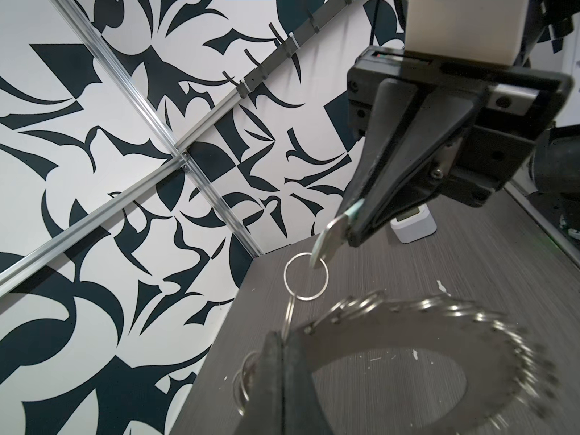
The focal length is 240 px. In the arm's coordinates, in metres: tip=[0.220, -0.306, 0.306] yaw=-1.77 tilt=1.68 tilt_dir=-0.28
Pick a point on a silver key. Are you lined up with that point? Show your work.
Silver key: at (330, 241)
Where the gripper would land if lowered vertically: below the image
Offset right in the image ~ 0.037 m
Offset up in the image ~ 0.029 m
Image right, in the arm's axes = (cos(yaw), sin(yaw)) = (cos(-1.77), sin(-1.77)) = (-0.198, -0.980)
Image up, in the arm's axes = (-sin(yaw), cos(yaw)) = (0.980, -0.198)
Move = offset right * image right + offset up * image up = 0.037 * (-0.198, -0.980) + 0.029 * (0.980, -0.198) = (0.021, -0.042) m
Goal = tip + move = (0.220, -0.306) + (0.021, -0.042) = (0.241, -0.348) m
Length of the move = sqrt(0.021**2 + (-0.042)**2) = 0.047 m
Lined up (within 0.02 m)? 0.047 >= 0.02, so no
